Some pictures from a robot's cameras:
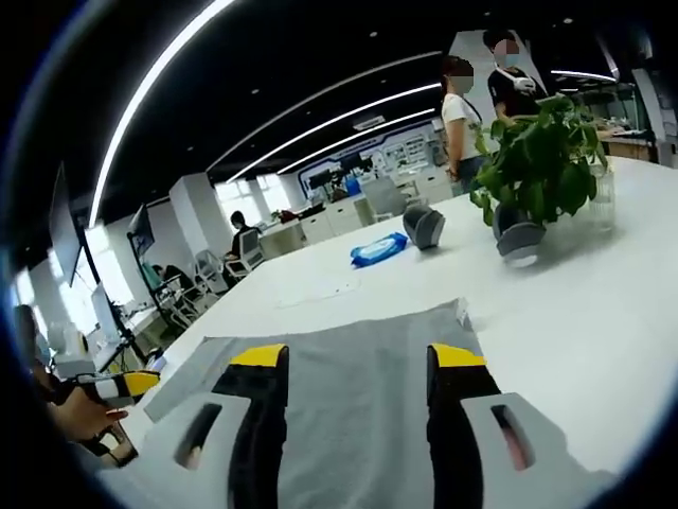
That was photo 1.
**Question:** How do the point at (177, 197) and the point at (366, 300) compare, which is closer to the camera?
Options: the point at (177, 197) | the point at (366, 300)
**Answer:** the point at (366, 300)

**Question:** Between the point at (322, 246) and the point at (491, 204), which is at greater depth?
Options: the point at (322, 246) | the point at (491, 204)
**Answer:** the point at (322, 246)

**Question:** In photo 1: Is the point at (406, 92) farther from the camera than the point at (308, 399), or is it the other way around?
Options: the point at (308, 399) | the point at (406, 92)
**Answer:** the point at (406, 92)

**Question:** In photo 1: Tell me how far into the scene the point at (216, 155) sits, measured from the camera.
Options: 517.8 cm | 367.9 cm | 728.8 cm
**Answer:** 367.9 cm

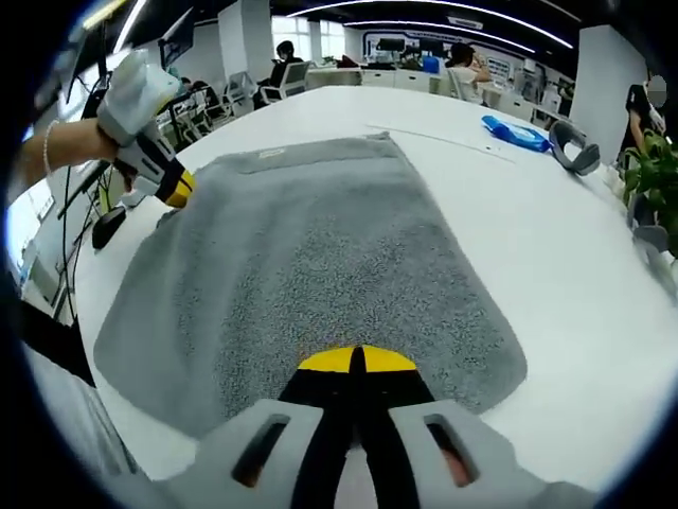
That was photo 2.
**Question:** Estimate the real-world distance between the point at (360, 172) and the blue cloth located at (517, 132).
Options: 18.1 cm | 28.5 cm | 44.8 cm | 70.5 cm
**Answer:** 44.8 cm

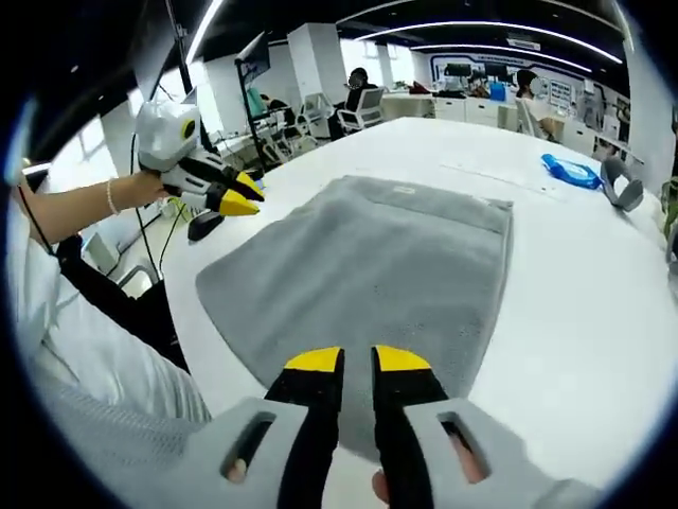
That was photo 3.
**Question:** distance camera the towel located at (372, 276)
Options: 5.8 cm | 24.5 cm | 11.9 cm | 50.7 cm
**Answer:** 24.5 cm

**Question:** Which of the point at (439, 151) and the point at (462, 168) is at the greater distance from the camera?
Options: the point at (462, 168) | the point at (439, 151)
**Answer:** the point at (439, 151)

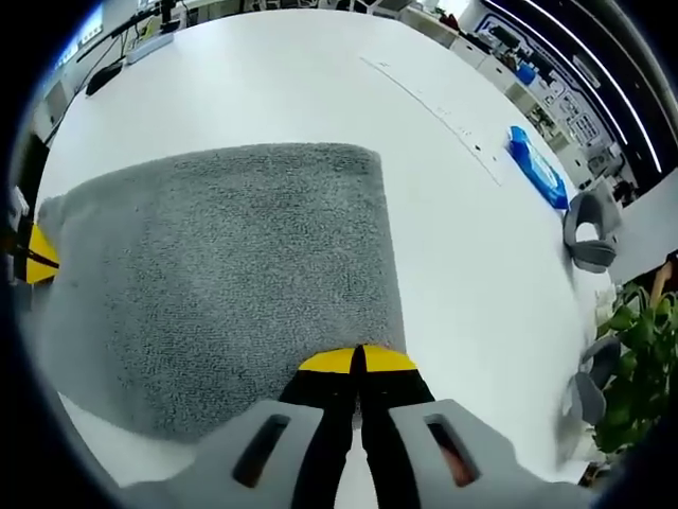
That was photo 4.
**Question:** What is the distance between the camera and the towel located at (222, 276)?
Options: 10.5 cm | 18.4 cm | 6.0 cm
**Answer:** 10.5 cm

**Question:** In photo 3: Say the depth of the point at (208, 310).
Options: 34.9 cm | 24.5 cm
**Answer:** 24.5 cm

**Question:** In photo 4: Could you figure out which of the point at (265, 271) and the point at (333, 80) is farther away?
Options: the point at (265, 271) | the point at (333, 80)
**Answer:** the point at (333, 80)

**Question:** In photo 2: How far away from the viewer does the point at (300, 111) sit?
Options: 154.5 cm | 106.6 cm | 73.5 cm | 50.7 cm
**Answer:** 50.7 cm

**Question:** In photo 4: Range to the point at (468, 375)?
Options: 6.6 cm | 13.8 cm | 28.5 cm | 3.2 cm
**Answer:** 13.8 cm

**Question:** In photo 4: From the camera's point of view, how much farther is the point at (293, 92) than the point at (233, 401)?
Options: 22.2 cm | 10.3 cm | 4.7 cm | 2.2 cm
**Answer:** 10.3 cm

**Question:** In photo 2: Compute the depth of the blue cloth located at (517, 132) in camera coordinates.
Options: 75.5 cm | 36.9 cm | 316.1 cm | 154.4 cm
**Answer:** 36.9 cm

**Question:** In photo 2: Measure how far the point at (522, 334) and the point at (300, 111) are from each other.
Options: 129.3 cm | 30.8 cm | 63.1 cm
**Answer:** 63.1 cm

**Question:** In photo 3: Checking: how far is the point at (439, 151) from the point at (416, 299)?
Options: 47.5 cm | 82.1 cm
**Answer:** 47.5 cm

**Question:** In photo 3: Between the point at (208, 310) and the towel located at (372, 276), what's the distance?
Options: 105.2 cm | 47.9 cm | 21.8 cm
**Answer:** 21.8 cm

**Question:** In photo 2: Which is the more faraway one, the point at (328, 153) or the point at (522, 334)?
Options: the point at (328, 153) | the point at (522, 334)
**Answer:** the point at (328, 153)

